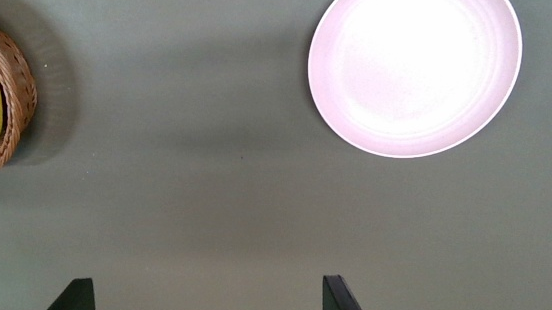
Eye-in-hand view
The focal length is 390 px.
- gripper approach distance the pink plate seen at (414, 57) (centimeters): 24.6
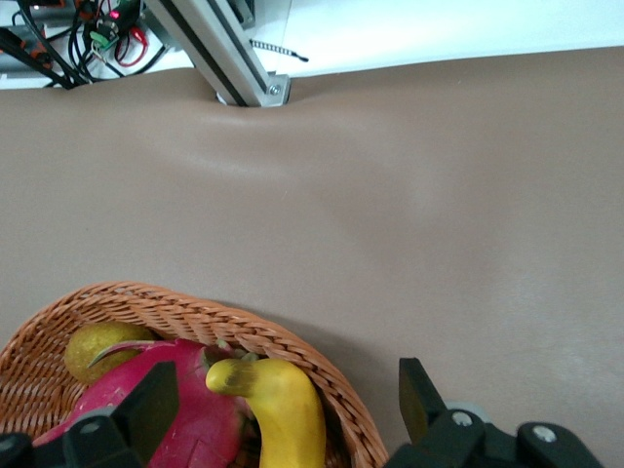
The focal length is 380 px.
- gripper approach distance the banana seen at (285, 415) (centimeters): 5.6
